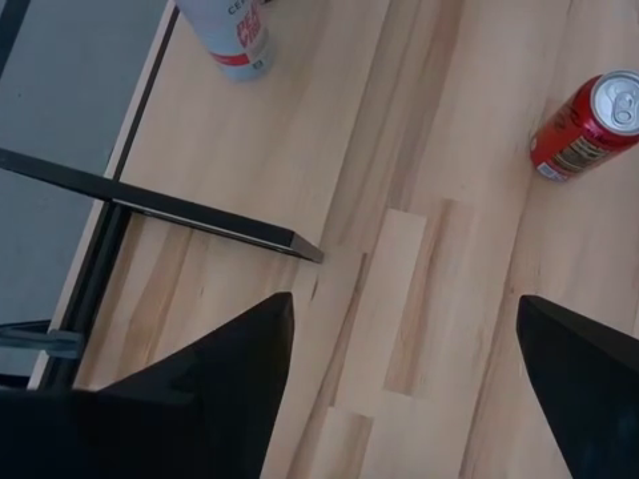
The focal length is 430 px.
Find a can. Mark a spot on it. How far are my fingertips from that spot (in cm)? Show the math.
Where the fingertips would meet: at (418, 319), depth ≈ 11.0 cm
Can: at (605, 119), depth ≈ 33.3 cm
Ahead = object depth - fingertip depth = 33.3 - 11.0 = 22.3 cm
Right of the fingertips ≈ 16.6 cm
Down from the fingertips ≈ -11.6 cm
Total distance = √(ahead² + right² + down²) = √(22.3² + 16.6² + (-11.6)²) = 30.1 cm
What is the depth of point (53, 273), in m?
1.25
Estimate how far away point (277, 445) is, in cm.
41.5
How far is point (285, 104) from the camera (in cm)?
40.8
